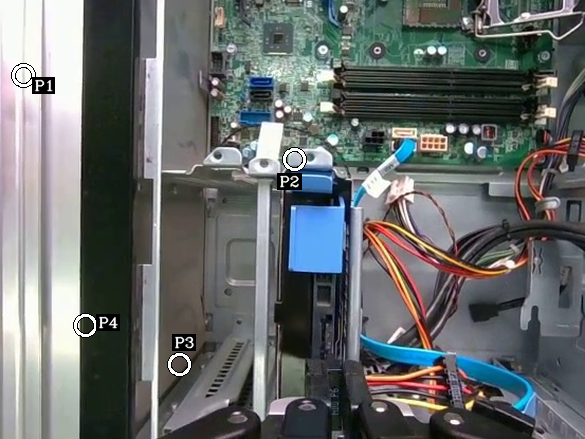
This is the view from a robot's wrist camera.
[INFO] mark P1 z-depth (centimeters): 33.9
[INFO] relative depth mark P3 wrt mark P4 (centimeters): 9.2
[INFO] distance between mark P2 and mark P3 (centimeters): 15.3
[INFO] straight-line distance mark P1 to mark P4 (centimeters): 27.6
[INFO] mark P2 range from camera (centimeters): 16.5
